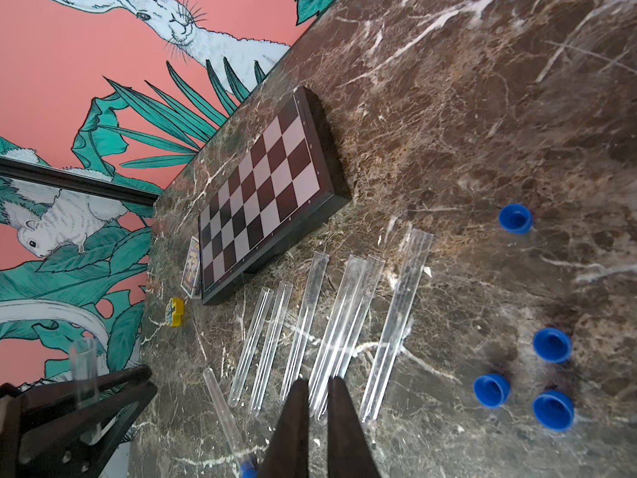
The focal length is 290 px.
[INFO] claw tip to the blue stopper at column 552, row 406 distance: 141 millimetres
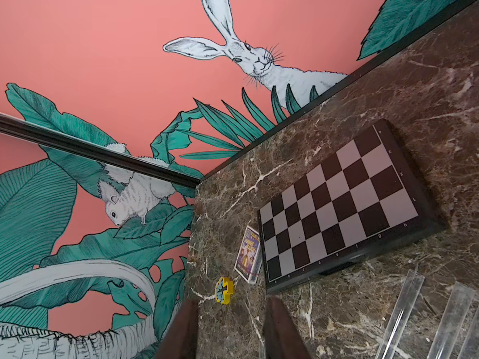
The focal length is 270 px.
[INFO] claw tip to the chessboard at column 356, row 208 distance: 313 millimetres
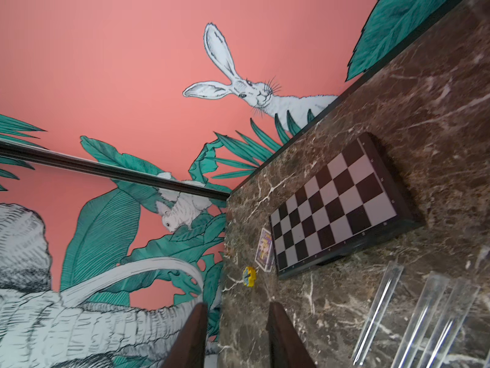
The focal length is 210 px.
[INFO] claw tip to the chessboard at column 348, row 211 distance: 280 millimetres
